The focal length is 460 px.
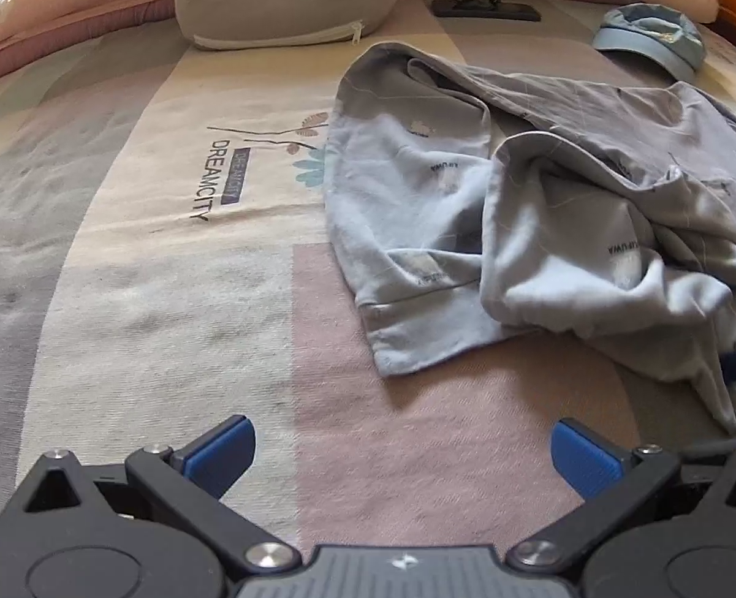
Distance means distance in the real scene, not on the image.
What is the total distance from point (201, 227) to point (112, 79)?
15.52 inches

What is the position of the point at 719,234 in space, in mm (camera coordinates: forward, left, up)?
(227, -223, 44)

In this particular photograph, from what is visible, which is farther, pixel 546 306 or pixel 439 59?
pixel 439 59

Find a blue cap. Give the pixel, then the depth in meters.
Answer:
(652, 37), 0.462 meters

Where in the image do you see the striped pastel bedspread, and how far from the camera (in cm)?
(120,242), 29.0 cm

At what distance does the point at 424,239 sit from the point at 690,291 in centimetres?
15.7

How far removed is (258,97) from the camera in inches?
16.24

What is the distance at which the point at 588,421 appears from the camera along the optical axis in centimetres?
19.9

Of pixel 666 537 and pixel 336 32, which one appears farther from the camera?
pixel 336 32

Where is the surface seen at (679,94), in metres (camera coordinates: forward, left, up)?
(0.412, -0.366, 0.251)

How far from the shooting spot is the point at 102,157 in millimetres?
365

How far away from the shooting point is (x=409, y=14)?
567 millimetres

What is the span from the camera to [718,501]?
0.180 ft

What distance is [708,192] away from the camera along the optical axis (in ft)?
0.77

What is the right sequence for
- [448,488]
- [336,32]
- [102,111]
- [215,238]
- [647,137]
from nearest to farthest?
[448,488]
[215,238]
[647,137]
[102,111]
[336,32]

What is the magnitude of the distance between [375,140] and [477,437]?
25.1 centimetres

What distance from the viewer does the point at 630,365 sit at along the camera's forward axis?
215 millimetres

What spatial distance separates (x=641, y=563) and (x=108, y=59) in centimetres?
78.8

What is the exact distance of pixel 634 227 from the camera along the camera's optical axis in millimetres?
231

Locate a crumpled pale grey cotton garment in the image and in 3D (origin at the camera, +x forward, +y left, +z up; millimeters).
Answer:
[562,195], at (246, -113, 62)
